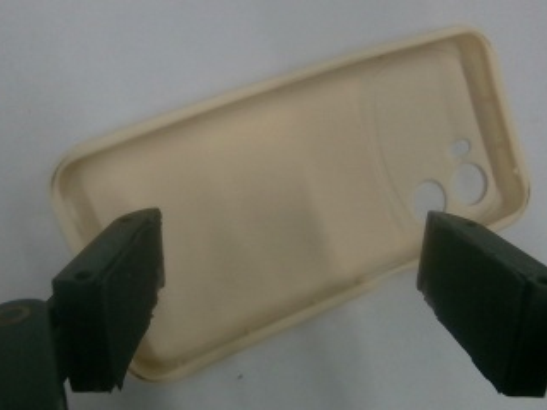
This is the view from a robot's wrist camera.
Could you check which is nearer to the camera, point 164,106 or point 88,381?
Point 88,381

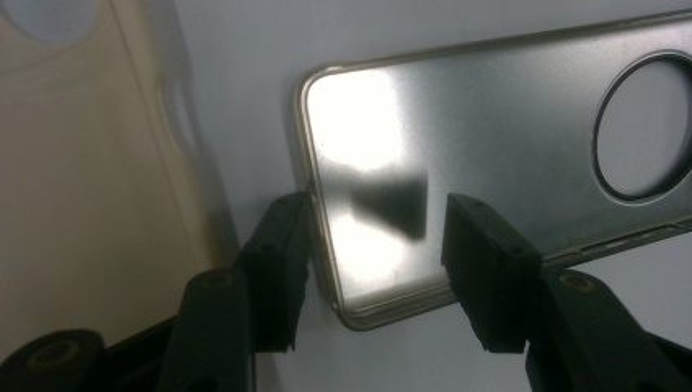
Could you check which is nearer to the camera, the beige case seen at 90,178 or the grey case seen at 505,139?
The beige case

